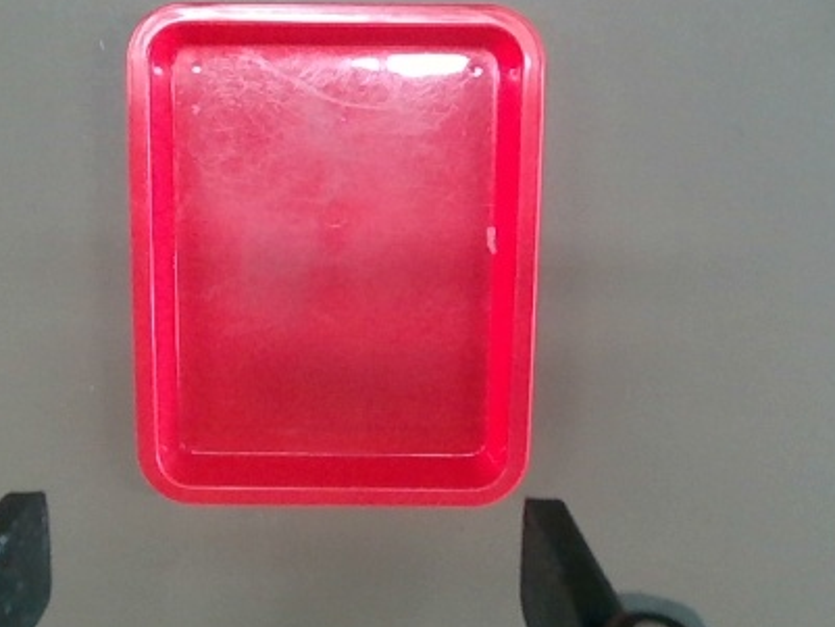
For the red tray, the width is 26.6 cm.
